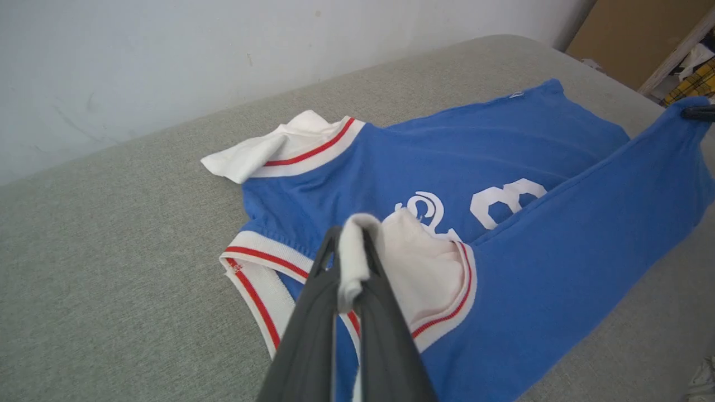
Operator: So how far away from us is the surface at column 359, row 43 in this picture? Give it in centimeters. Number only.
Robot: 52.3
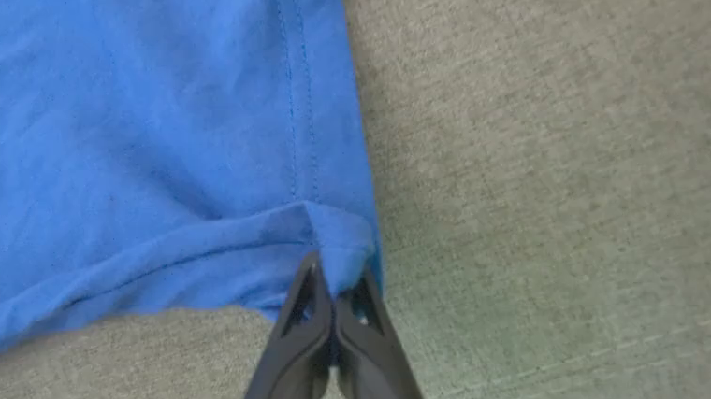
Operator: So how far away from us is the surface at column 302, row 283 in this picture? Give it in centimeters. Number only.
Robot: 8.9
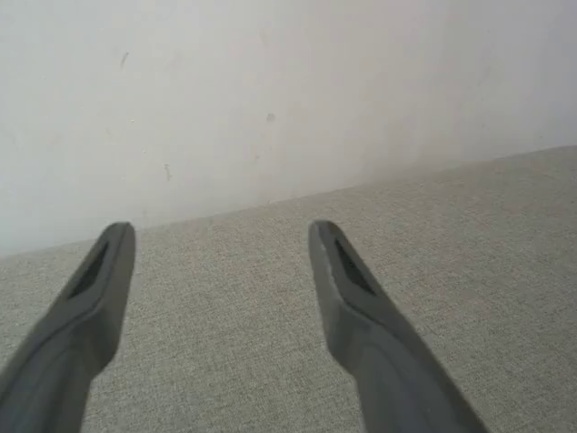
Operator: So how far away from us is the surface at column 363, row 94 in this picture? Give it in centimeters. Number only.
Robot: 54.2
